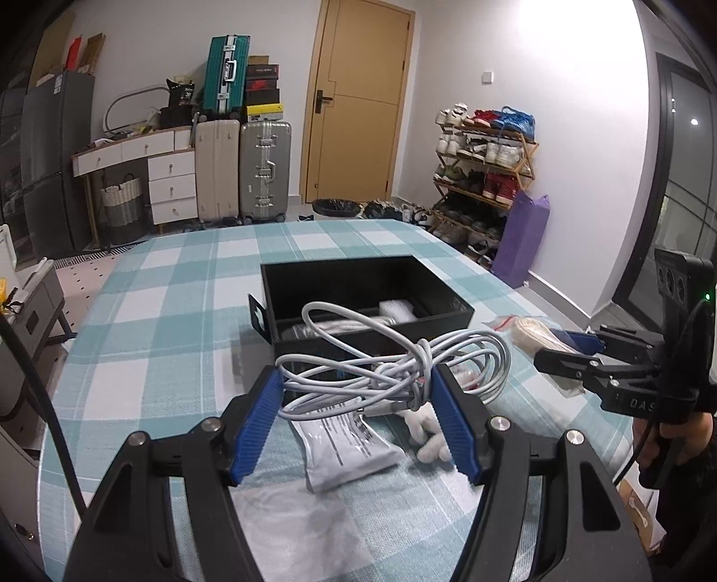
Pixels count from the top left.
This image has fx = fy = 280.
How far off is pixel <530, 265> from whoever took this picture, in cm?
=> Somewhere near 141.8 centimetres.
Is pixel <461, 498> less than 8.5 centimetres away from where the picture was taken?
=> no
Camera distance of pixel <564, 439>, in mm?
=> I'd say 58 millimetres.
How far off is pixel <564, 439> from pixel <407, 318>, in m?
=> Somewhere around 0.242 metres.
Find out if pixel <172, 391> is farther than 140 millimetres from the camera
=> yes
